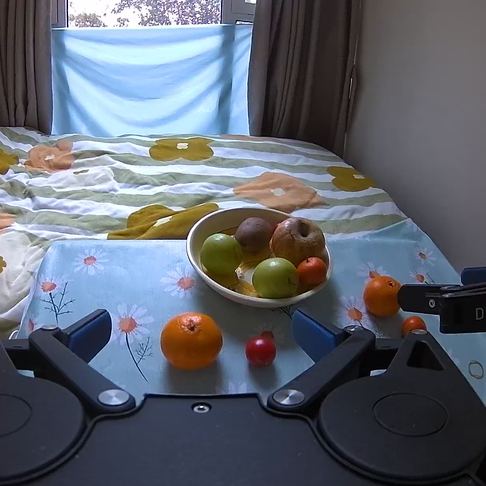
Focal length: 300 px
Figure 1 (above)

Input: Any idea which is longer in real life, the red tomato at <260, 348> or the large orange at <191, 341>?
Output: large orange
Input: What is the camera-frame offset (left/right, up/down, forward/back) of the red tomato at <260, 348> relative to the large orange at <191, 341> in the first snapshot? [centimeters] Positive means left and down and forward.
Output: -6.9, 1.5, 1.7
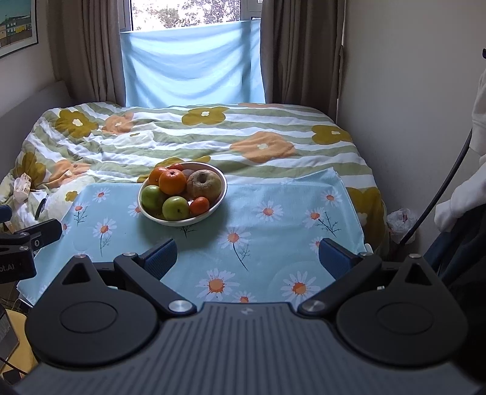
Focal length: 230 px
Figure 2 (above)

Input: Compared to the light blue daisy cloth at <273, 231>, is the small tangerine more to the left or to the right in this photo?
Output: left
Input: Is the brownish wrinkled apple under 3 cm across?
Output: No
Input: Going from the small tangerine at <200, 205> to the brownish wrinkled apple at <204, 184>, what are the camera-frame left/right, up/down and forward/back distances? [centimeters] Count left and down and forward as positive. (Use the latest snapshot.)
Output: -0.4, -4.0, 2.9
